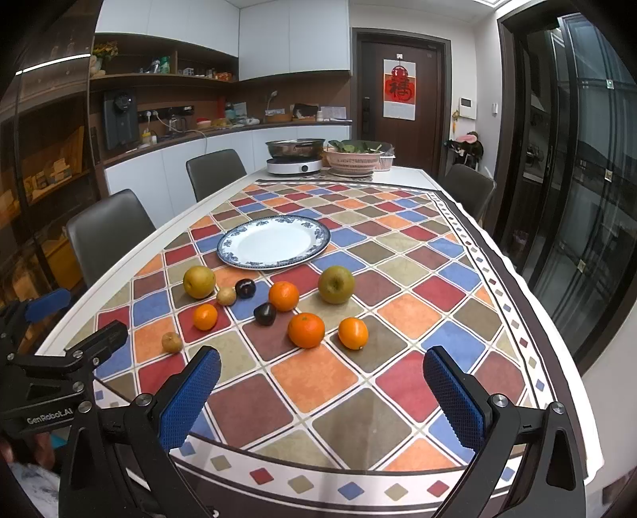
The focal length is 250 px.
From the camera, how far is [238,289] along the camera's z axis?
12.90 inches

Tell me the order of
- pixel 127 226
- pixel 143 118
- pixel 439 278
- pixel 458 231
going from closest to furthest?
pixel 439 278, pixel 458 231, pixel 127 226, pixel 143 118

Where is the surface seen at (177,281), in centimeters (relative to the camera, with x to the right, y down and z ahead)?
(-25.1, 1.1, 37.4)

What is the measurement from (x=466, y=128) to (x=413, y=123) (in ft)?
1.837

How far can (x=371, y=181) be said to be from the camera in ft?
2.933

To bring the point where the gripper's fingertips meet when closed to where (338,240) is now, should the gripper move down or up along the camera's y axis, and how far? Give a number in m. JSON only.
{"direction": "up", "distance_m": 0.103}

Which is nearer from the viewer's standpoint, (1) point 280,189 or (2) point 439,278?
(2) point 439,278

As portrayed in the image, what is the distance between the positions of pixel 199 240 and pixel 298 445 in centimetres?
47.3

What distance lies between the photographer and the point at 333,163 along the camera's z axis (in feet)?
3.044

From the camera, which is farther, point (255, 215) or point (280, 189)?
point (280, 189)

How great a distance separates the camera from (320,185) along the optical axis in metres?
0.841

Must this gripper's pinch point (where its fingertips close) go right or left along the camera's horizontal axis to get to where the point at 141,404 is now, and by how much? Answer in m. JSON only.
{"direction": "left", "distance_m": 0.063}

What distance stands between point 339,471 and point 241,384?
130 mm

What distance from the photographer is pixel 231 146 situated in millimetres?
1656

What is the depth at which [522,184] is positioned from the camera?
140.0cm

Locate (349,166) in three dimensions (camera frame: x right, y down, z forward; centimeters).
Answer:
(10.7, -42.5, 90.0)

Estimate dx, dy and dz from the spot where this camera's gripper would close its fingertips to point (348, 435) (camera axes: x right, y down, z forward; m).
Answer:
(0.022, 0.105, 0.053)

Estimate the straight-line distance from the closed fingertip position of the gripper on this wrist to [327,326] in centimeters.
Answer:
16.8

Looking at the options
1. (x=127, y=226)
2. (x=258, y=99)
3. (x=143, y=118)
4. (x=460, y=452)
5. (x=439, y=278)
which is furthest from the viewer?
(x=258, y=99)

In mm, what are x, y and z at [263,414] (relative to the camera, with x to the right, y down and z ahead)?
(-55, 131, 199)

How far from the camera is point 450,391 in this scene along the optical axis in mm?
79

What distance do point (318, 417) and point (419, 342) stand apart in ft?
0.483

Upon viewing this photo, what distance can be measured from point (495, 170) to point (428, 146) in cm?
86.2

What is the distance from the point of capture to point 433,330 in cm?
28.4

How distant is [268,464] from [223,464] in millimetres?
42

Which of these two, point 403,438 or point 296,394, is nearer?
point 403,438

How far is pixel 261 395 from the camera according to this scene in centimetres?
21.7
